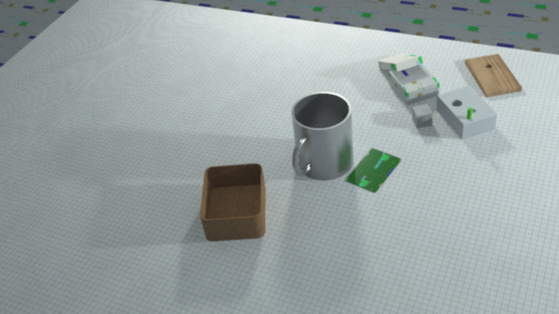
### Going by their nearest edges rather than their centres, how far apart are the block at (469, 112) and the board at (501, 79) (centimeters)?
3

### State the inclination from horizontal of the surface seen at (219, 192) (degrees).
0

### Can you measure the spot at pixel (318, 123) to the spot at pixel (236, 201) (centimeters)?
19

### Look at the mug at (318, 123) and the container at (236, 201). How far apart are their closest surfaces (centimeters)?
5

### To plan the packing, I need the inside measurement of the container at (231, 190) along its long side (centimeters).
11

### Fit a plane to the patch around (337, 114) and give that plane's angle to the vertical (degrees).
0

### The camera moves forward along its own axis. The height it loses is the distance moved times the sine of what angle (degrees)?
43

